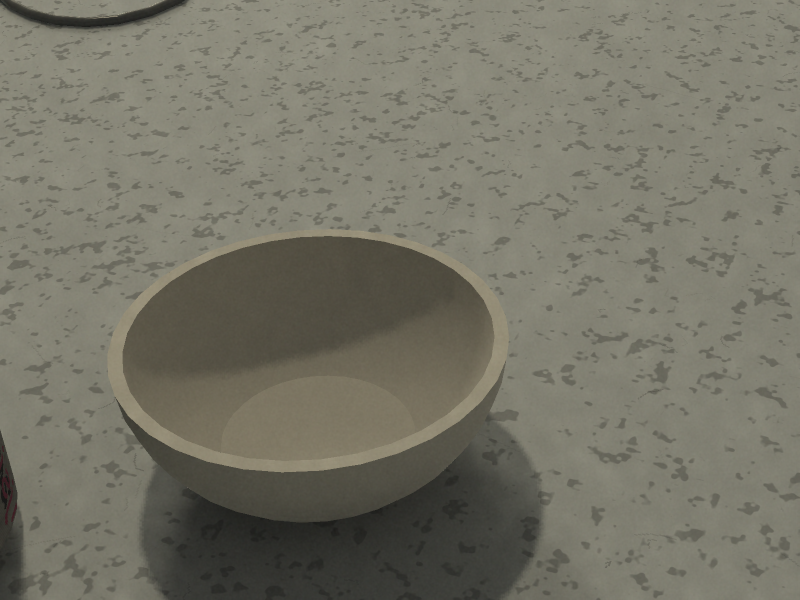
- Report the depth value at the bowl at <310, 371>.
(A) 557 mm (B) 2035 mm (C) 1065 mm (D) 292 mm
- (D)
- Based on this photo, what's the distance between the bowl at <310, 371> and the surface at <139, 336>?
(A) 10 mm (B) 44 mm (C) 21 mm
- (B)
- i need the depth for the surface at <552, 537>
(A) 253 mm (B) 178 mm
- (A)
